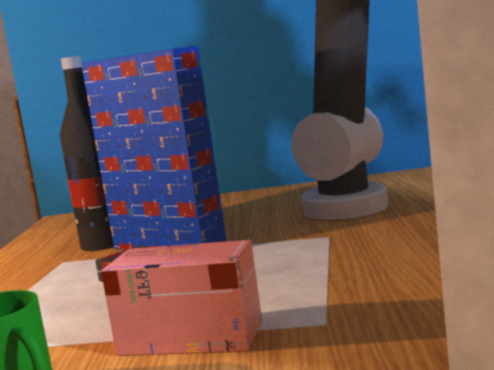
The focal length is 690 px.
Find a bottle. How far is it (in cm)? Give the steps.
Position in the image: (83, 163)
Opposite edges: (63, 58), (97, 250)
Span in the image = sqrt((97 - 63)**2 + (250 - 58)**2) = 195 px
True span ~ 30.1 cm
Distance = focal length * true span / span in the image = 690 * 30.1 / 195 = 106.5 cm
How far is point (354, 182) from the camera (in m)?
1.075
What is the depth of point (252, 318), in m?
0.666
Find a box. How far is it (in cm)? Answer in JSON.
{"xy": [155, 149], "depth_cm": 97.6}
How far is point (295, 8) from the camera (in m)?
1.346
